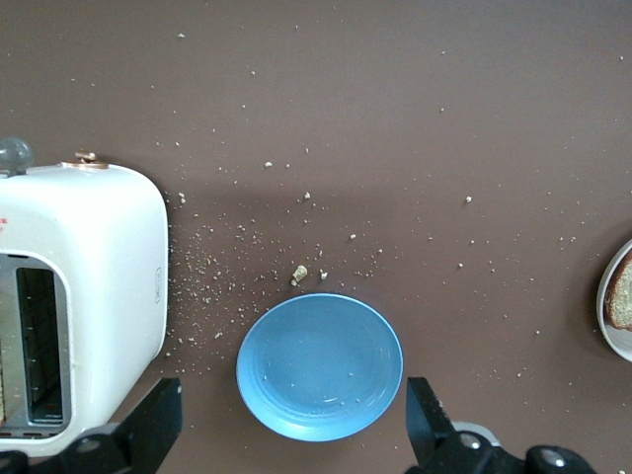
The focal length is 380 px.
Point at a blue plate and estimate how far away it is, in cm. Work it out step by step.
Pixel: (319, 360)
Endpoints: (237, 367), (402, 367)
Size in the image = 402 - 237 = 165 px
Physical size ≈ 19.5 cm
Depth = focal length × physical size / size in the image = 380 × 19.5 / 165 = 44.9 cm
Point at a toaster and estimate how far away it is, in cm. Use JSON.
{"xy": [84, 219], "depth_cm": 26.6}
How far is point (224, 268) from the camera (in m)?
0.438
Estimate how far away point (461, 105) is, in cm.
41.4
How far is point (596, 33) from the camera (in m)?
0.406
